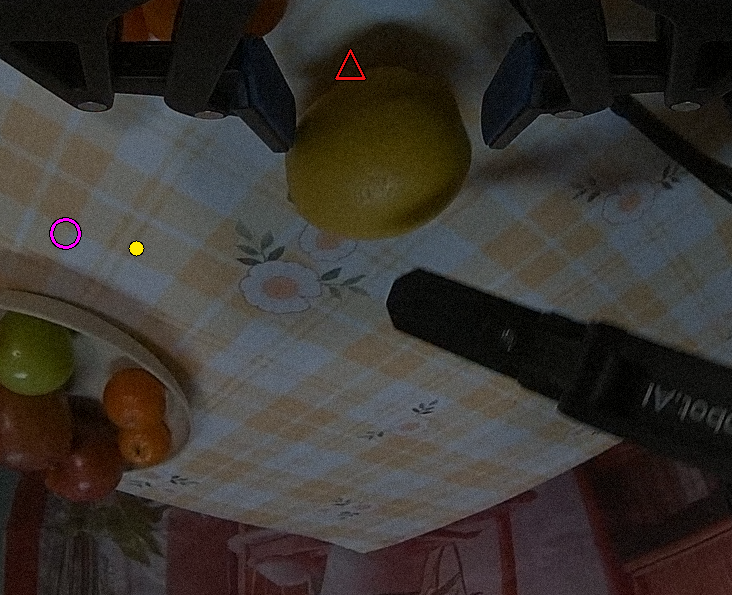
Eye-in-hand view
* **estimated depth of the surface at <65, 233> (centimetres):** 21.9
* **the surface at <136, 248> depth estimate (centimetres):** 23.2
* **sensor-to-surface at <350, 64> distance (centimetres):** 17.7
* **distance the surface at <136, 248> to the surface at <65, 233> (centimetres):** 3.6
